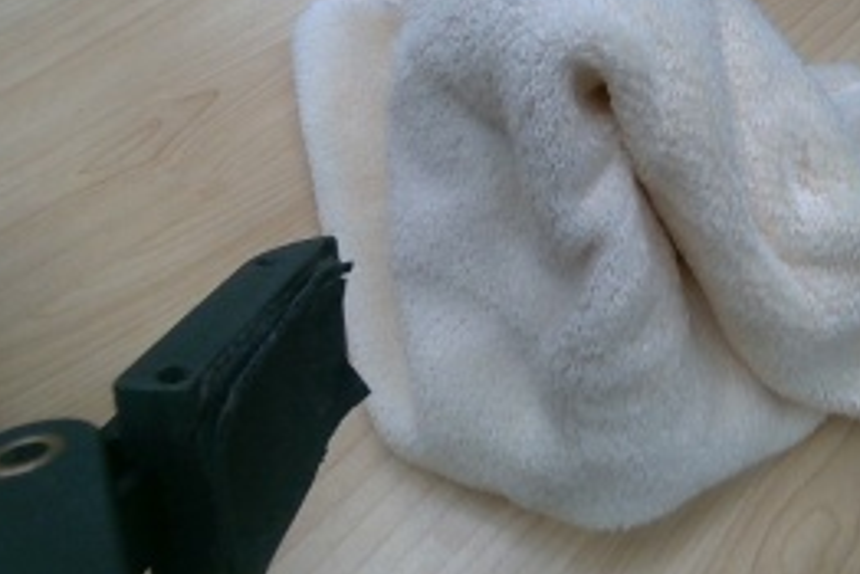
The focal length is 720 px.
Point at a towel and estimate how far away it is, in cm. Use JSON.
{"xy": [618, 191], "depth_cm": 15.4}
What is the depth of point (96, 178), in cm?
27.3
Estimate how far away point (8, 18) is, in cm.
32.1
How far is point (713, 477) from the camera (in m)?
0.191
